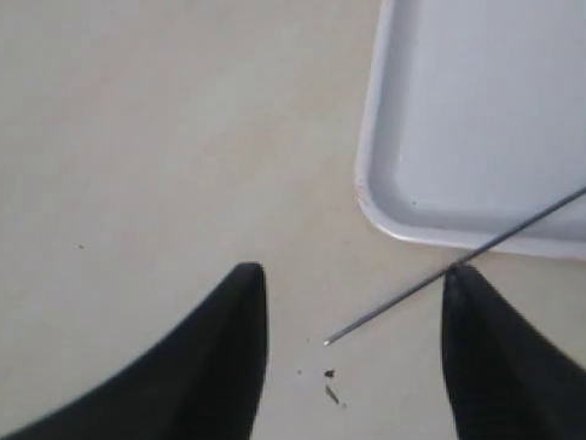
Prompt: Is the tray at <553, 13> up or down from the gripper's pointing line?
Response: up

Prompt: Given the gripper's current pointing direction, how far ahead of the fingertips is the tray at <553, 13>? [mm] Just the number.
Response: 180

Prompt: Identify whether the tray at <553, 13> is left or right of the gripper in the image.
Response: right

